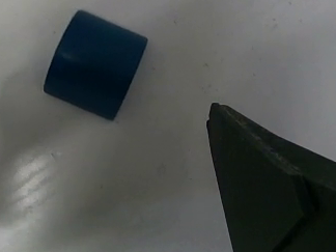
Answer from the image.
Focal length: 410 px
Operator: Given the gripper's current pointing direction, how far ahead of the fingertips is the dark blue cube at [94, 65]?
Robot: 13 millimeters
